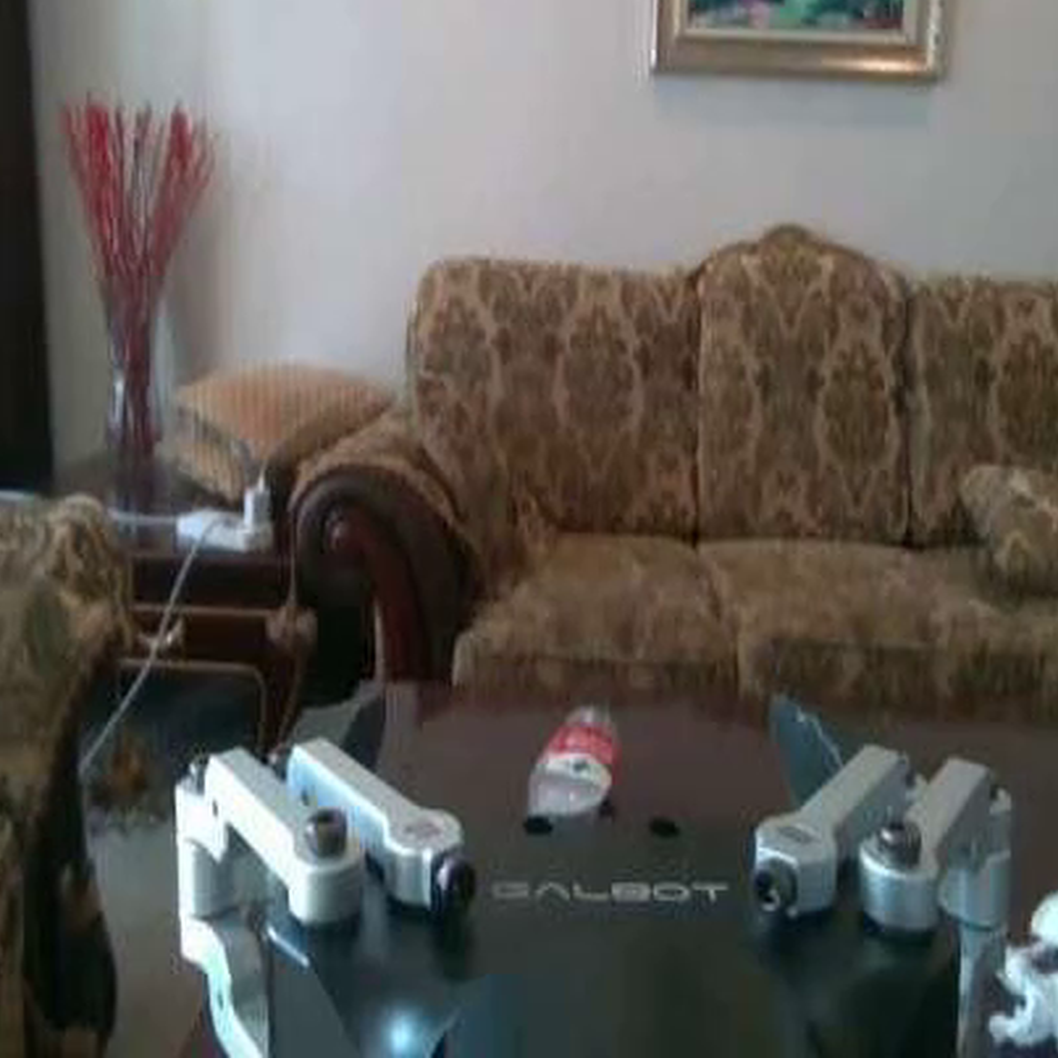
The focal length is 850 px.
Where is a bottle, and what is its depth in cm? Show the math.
Location: (581, 765)
Opposite edges: (534, 767), (618, 767)
Size in the image = 618 - 534 = 84 px
Actual size ≈ 8.9 cm
Distance from the camera = focal length * actual size / size in the image = 850 * 8.9 / 84 = 90.1 cm
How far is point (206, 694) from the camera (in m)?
1.772
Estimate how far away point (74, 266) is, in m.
2.499
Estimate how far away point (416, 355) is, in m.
2.173
